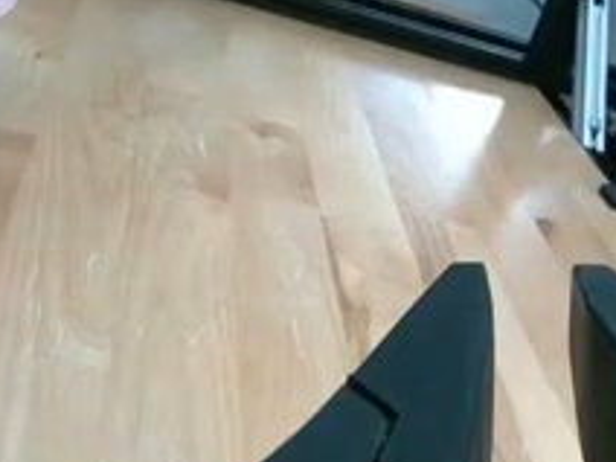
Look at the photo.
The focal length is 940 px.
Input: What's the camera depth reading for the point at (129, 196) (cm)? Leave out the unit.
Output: 44.4
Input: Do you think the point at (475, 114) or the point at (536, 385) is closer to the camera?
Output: point at (536, 385)
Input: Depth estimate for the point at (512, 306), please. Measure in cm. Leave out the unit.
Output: 46.2
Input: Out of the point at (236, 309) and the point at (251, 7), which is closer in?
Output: point at (236, 309)
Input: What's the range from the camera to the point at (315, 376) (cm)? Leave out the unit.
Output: 36.9
